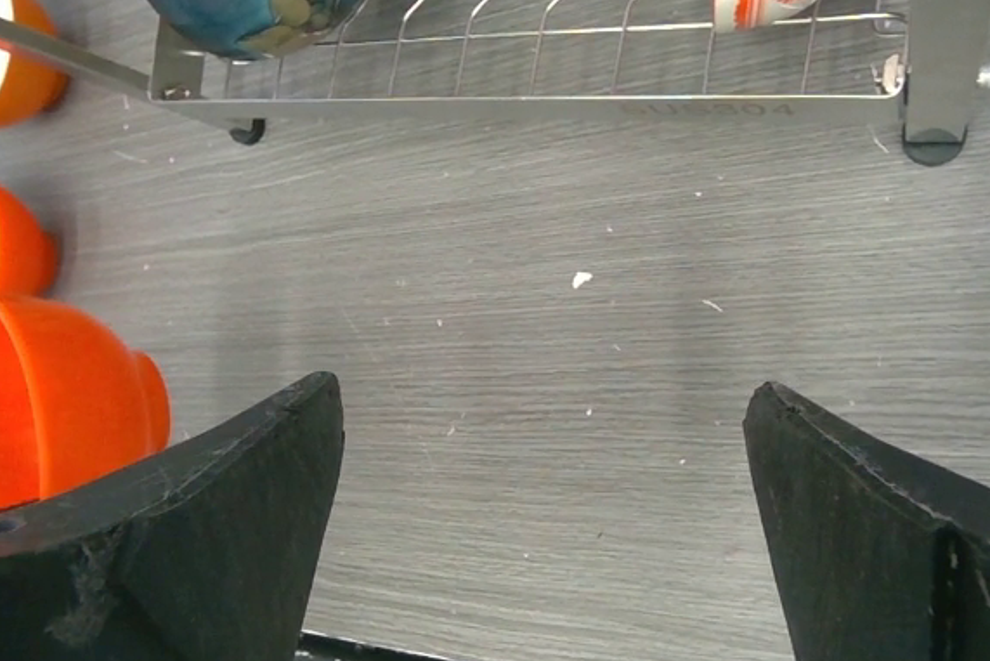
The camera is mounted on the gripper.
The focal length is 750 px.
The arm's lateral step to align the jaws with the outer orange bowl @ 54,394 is 0.176 m to the left.
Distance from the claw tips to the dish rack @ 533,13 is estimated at 0.282 m.
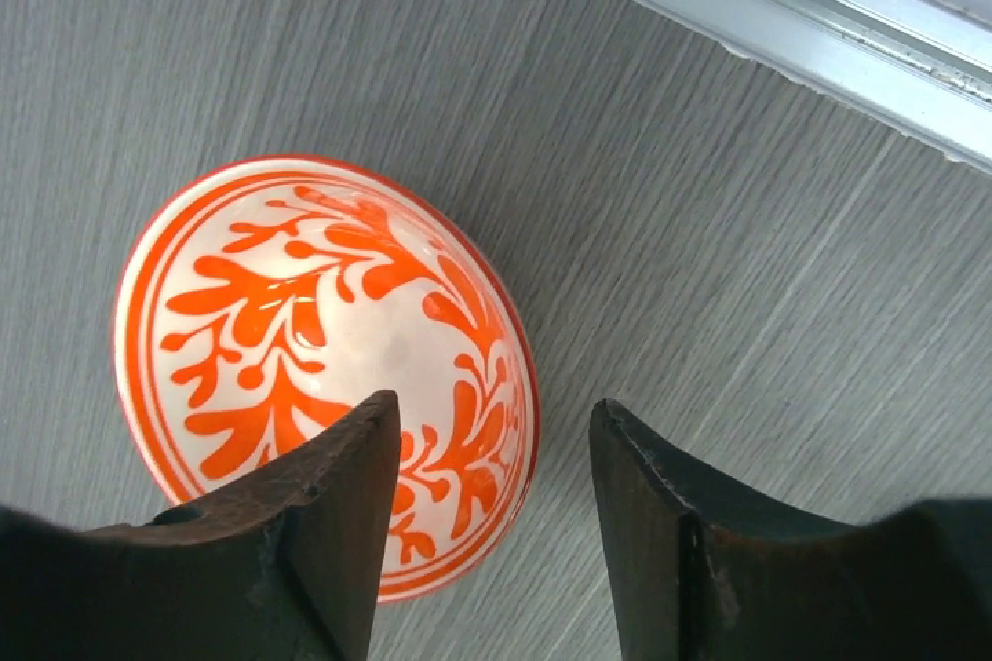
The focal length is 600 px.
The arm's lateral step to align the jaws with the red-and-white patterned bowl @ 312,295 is 0.057 m to the left.
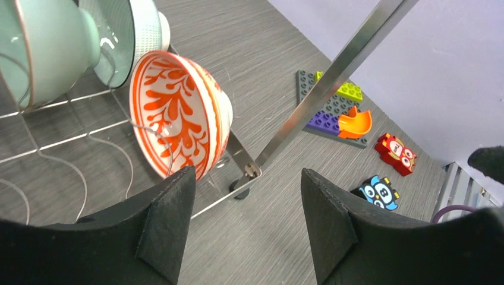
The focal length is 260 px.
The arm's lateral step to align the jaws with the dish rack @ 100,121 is 0.169 m to the left.
